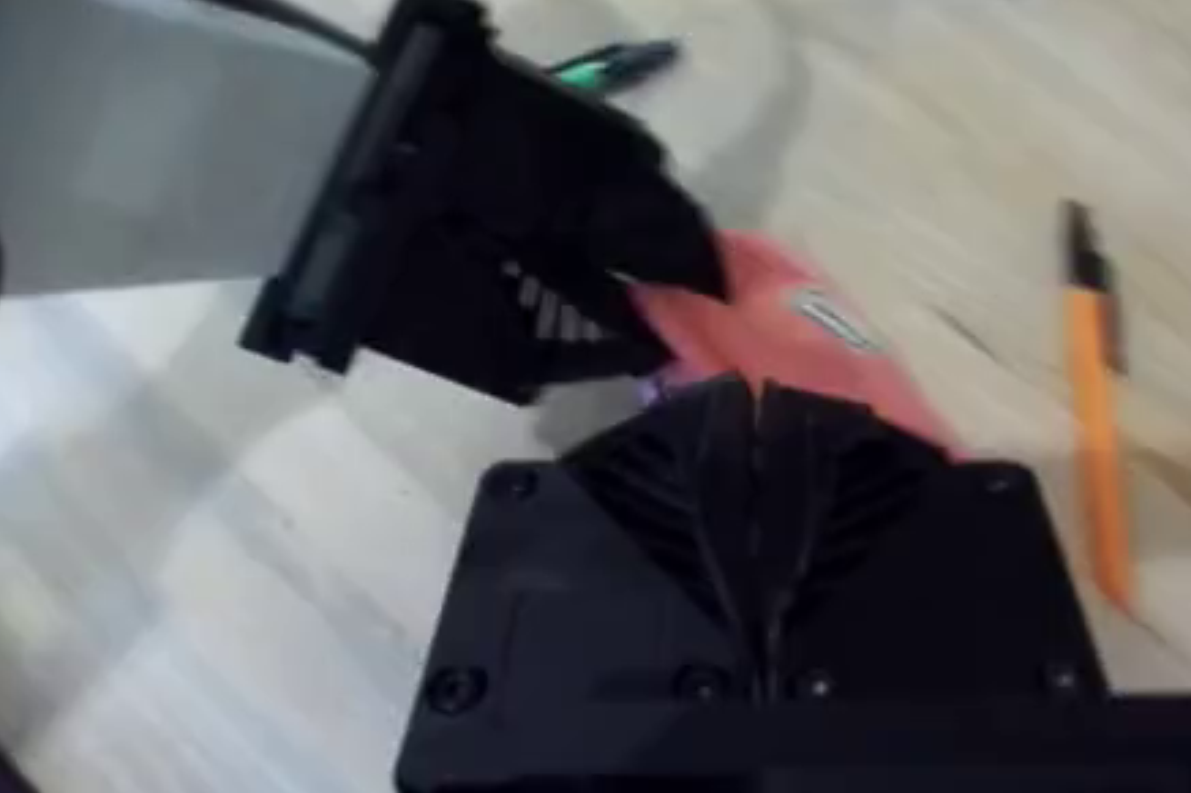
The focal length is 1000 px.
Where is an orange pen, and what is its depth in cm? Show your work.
Position in the image: (1096, 407)
Edge pixels: (1086, 207), (1109, 599)
Apparent size = √((1109 - 1086)² + (599 - 207)²) = 393 px
Physical size ≈ 14.1 cm
Depth = focal length × physical size / apparent size = 1000 × 14.1 / 393 = 35.9 cm
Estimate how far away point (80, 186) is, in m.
0.168
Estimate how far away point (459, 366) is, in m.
0.274
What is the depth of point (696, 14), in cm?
40.5
